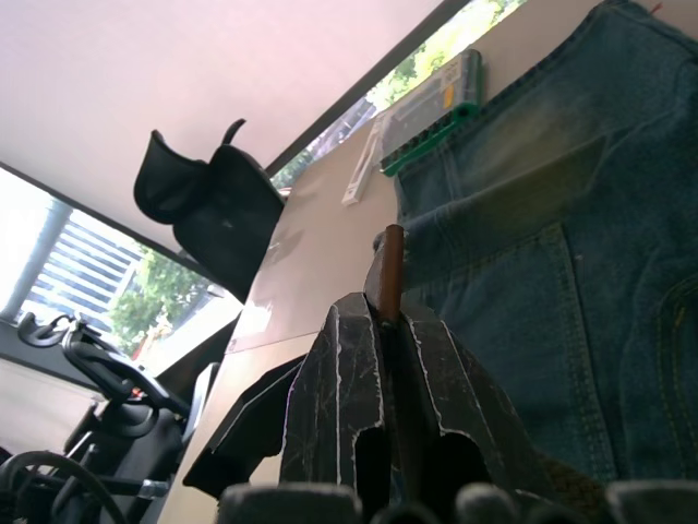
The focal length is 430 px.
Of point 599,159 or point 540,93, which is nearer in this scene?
point 599,159

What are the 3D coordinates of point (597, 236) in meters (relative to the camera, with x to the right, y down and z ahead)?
(0.156, -0.016, 0.269)

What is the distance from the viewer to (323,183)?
2.487ft

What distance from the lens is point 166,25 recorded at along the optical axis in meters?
0.84

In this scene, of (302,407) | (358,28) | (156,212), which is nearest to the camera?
(302,407)

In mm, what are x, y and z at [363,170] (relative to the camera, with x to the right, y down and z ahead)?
(20, -132, 623)

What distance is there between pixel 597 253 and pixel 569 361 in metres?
0.07

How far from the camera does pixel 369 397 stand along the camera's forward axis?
2.37 inches

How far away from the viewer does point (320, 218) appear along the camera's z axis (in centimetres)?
68.9

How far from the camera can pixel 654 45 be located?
298 millimetres

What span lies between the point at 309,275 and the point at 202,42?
575mm

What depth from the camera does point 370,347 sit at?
70mm

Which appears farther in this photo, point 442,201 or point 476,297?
point 442,201

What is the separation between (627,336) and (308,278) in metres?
0.43

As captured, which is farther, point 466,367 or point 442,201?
point 442,201

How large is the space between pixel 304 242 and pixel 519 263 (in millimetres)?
428

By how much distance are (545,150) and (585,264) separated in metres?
0.12

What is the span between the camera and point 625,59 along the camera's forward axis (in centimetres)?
31.5

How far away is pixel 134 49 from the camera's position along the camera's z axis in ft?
2.97

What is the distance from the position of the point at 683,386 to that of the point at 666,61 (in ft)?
0.71

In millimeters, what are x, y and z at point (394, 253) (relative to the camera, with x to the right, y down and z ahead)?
(9, -2, 91)

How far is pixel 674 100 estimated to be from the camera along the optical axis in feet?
0.83

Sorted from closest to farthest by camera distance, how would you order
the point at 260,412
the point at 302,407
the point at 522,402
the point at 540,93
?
1. the point at 302,407
2. the point at 260,412
3. the point at 522,402
4. the point at 540,93
